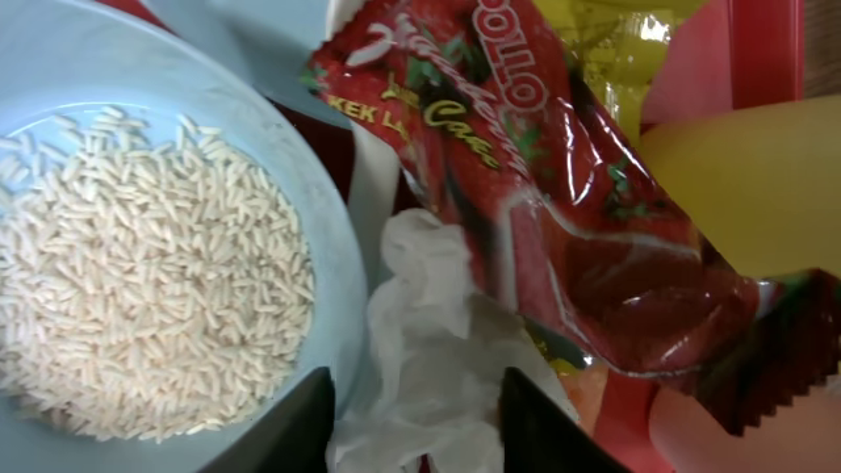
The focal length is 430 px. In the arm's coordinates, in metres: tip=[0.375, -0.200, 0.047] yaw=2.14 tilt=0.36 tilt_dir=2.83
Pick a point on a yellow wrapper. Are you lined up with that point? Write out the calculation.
Yellow wrapper: pixel (631, 41)
Spot straight below the gripper: (416, 388)
Error right in the image ≈ 0.055 m
Error up in the image ≈ 0.077 m
Image right, in the arm's axes = (cos(yaw), sin(yaw)) = (cos(2.14), sin(2.14)) = (-0.539, 0.842)
Image up, in the arm's axes = (-sin(yaw), cos(yaw)) = (-0.842, -0.539)
Move = error right · image right + error up · image up = 0.055 · (-0.539, 0.842) + 0.077 · (-0.842, -0.539) = (-0.094, 0.005) m
Goal = tip + move = (0.375, -0.200) + (-0.094, 0.005) = (0.281, -0.195) m
Distance to move = √((-0.094)² + 0.005²) = 0.094 m
Lined up (within 0.02 m)? 0.094 ≥ 0.02, so no
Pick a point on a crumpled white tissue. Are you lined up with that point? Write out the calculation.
Crumpled white tissue: pixel (434, 315)
Spot straight below the gripper: (416, 388)
Error right in the image ≈ 0.002 m
Error up in the image ≈ 0.019 m
Image right, in the arm's axes = (cos(yaw), sin(yaw)) = (cos(2.14), sin(2.14)) = (-0.539, 0.842)
Image up, in the arm's axes = (-sin(yaw), cos(yaw)) = (-0.842, -0.539)
Move = error right · image right + error up · image up = 0.002 · (-0.539, 0.842) + 0.019 · (-0.842, -0.539) = (-0.017, -0.009) m
Goal = tip + move = (0.375, -0.200) + (-0.017, -0.009) = (0.358, -0.209) m
Distance to move = √((-0.017)² + (-0.009)²) = 0.019 m
Lined up (within 0.02 m)? 0.019 < 0.02, so yes
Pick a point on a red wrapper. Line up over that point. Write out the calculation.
Red wrapper: pixel (552, 185)
Spot straight below the gripper: (416, 388)
Error right in the image ≈ 0.020 m
Error up in the image ≈ 0.046 m
Image right, in the arm's axes = (cos(yaw), sin(yaw)) = (cos(2.14), sin(2.14)) = (-0.539, 0.842)
Image up, in the arm's axes = (-sin(yaw), cos(yaw)) = (-0.842, -0.539)
Move = error right · image right + error up · image up = 0.020 · (-0.539, 0.842) + 0.046 · (-0.842, -0.539) = (-0.050, -0.008) m
Goal = tip + move = (0.375, -0.200) + (-0.050, -0.008) = (0.325, -0.208) m
Distance to move = √((-0.050)² + (-0.008)²) = 0.051 m
Lined up already (within 0.02 m)? 0.051 ≥ 0.02, so no
